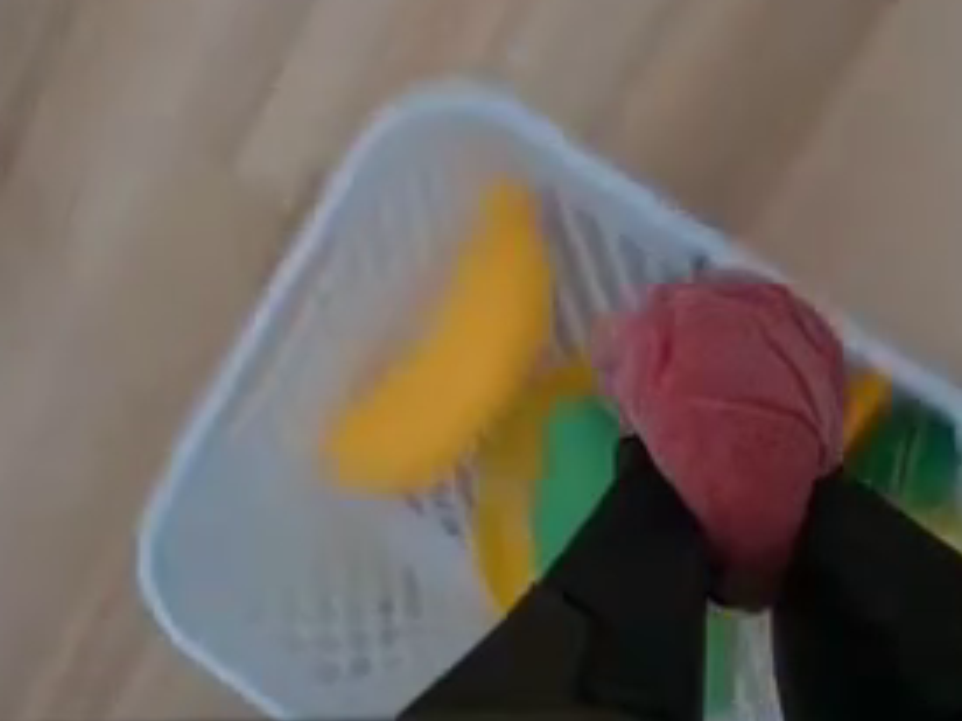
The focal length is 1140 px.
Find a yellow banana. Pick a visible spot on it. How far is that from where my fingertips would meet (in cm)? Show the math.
Where the fingertips would meet: at (731, 506), depth: about 11.0 cm
Yellow banana: at (404, 432), depth: about 30.3 cm
Ahead = object depth - fingertip depth = 30.3 - 11.0 = 19.3 cm
Right of the fingertips: about -7.0 cm
Down from the fingertips: about 1.4 cm
Straight-line distance = sqrt(ahead^2 + right^2 + down^2) = sqrt(19.3^2 + (-7.0)^2 + 1.4^2) = 20.6 cm
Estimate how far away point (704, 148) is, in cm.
31.2
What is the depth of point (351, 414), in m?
0.307
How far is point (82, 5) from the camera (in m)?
0.340
